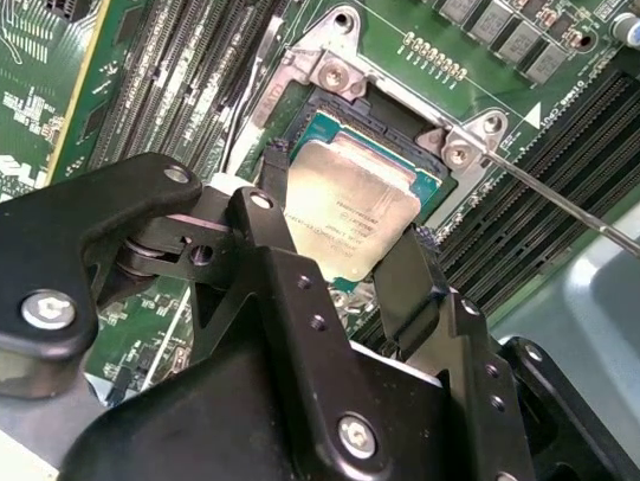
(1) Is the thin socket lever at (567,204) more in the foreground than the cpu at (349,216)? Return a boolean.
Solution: true
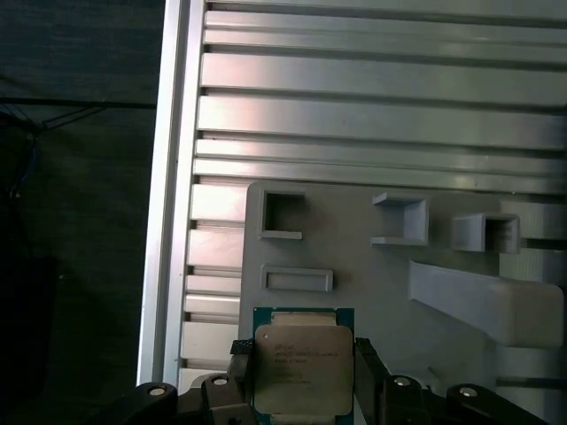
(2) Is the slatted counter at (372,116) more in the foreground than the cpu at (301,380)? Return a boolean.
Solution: false
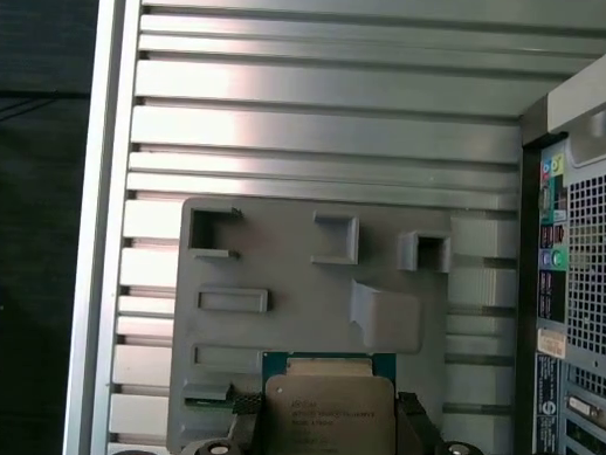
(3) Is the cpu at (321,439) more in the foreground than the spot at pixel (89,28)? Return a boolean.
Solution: true
